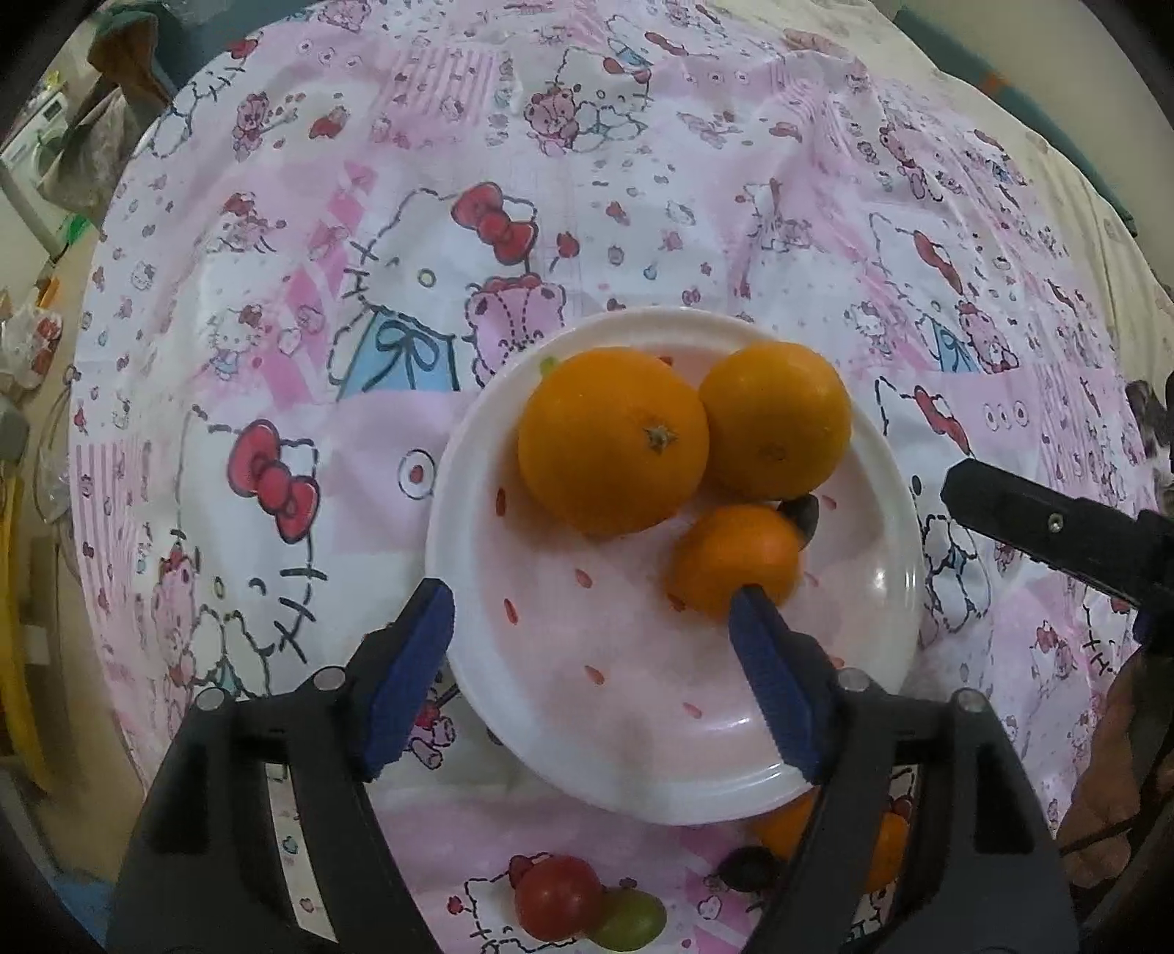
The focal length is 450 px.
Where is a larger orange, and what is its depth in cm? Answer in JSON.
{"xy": [613, 432], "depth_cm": 12.7}
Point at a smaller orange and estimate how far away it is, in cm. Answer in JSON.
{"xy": [743, 544], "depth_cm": 14.8}
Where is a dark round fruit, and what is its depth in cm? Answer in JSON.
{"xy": [800, 511], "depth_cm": 16.5}
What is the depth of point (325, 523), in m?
0.14
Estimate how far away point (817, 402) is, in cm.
13.9
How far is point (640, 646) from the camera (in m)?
0.15
